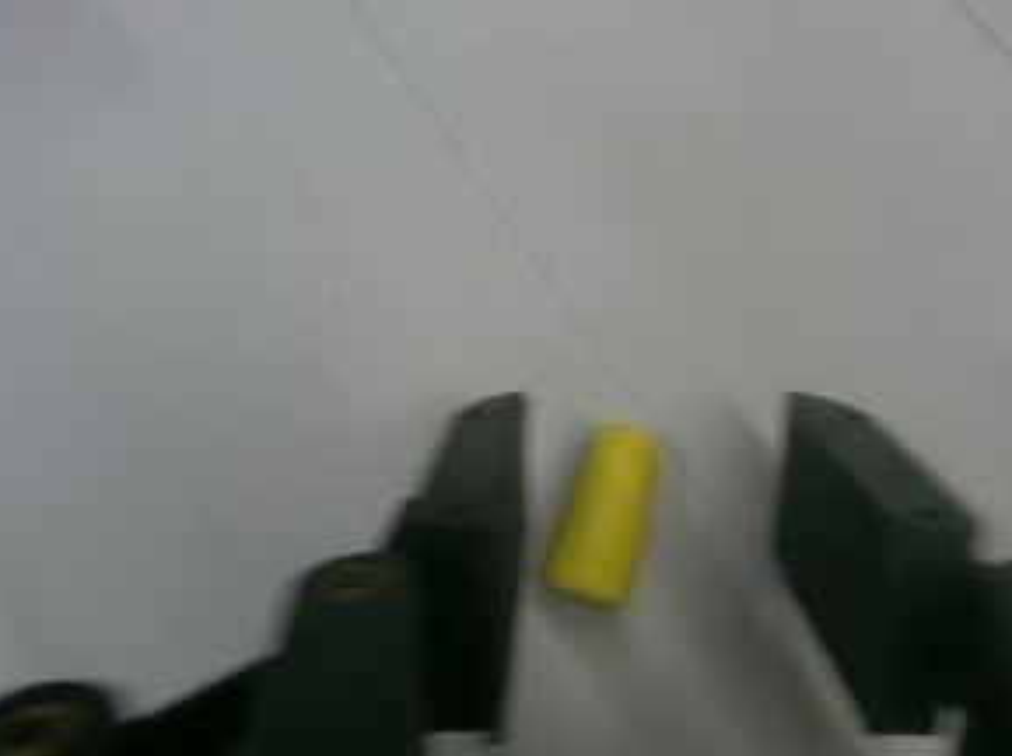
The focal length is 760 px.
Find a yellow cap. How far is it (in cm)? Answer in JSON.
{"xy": [604, 516], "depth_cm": 10.0}
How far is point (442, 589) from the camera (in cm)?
7.0
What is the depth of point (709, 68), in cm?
13.4
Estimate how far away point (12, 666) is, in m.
0.106
